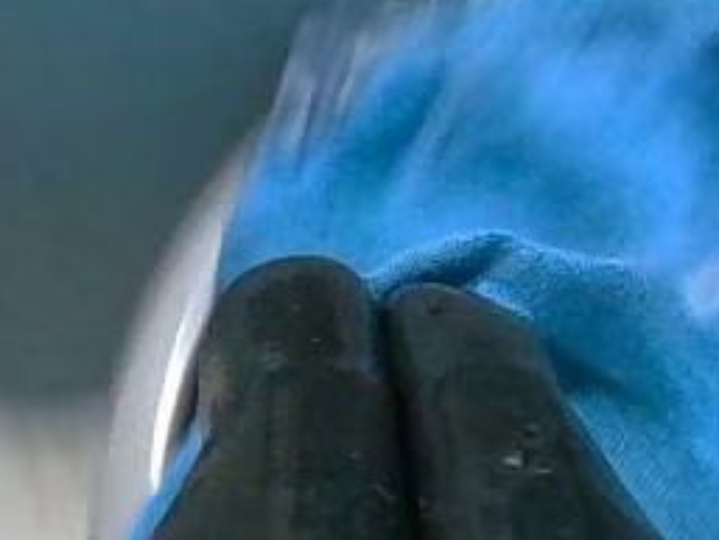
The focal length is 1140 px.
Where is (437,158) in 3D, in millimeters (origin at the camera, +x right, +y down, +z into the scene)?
(14, -21, 208)

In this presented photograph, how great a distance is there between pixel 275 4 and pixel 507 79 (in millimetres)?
96

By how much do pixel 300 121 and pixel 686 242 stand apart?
0.102 meters

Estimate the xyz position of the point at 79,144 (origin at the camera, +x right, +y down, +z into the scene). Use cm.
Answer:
(-7.4, -3.3, 29.4)

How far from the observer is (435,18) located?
258mm

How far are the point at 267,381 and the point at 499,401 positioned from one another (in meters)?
0.015

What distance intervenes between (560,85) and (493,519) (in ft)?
0.504

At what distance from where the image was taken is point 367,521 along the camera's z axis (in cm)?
6.3

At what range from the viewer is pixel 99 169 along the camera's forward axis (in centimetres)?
30.1

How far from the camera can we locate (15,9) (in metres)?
0.262

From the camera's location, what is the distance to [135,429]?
0.723 ft

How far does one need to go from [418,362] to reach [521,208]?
0.377 feet

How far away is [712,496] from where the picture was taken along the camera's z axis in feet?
0.429

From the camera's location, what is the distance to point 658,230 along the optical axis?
0.175 m

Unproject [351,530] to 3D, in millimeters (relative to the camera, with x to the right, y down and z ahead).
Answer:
(-1, 14, 62)

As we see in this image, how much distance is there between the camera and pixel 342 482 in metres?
0.065

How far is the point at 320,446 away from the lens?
6.7 cm

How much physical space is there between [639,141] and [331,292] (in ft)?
0.385
